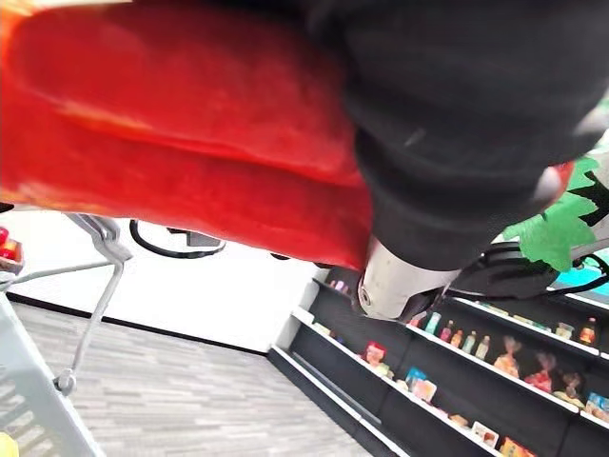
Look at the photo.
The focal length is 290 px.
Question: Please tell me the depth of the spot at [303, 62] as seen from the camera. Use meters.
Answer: 0.070 metres

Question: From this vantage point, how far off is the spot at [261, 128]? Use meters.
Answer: 0.075 metres

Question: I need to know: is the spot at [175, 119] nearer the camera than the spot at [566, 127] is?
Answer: No

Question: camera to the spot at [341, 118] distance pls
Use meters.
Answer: 0.075 metres

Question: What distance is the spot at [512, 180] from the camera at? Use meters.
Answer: 0.060 metres

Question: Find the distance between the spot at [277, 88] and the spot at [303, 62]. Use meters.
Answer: 0.009 metres

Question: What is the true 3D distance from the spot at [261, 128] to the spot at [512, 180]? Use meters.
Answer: 0.059 metres

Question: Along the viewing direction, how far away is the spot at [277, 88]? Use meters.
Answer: 0.071 metres

